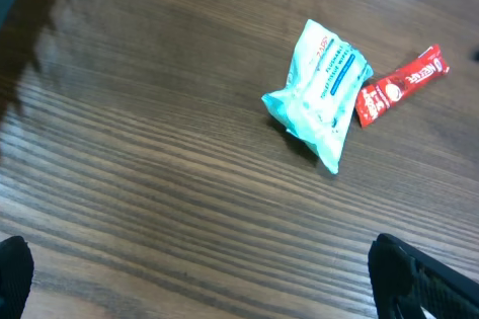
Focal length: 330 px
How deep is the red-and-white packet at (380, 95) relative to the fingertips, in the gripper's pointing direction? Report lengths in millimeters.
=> approximately 224 mm
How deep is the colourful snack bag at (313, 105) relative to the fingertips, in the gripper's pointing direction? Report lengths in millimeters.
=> approximately 172 mm
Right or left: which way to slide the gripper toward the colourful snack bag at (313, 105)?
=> right
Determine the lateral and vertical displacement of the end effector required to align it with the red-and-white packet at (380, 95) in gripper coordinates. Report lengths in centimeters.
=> 16.8 cm right, then 2.8 cm down
